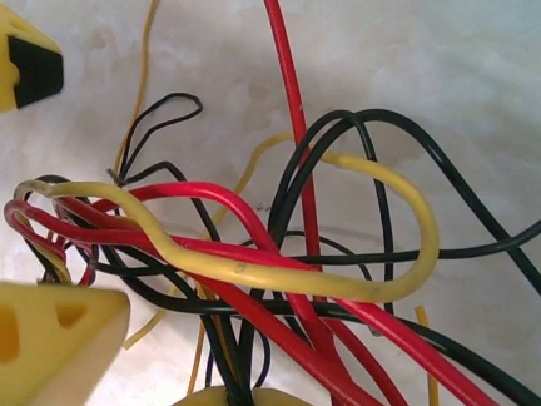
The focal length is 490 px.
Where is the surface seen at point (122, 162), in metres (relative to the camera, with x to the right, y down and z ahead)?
(-0.067, -0.018, 0.220)

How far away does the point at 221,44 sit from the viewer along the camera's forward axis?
0.218m

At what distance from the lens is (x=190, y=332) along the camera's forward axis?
7.37 inches

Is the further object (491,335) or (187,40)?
(187,40)

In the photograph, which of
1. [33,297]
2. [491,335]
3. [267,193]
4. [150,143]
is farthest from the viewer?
[150,143]

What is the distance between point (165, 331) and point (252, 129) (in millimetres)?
88

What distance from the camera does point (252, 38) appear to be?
0.701ft

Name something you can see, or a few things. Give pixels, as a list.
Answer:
- cables (216, 262)

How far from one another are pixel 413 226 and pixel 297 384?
0.222 feet

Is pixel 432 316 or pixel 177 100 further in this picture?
pixel 177 100

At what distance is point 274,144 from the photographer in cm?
19.7

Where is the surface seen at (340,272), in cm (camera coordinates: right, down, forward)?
(2.4, 2.5, 17.6)

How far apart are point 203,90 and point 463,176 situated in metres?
0.111

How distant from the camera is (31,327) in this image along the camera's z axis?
69 millimetres

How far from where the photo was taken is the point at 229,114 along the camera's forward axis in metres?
0.208

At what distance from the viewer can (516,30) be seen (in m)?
0.178

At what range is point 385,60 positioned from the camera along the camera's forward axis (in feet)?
0.627
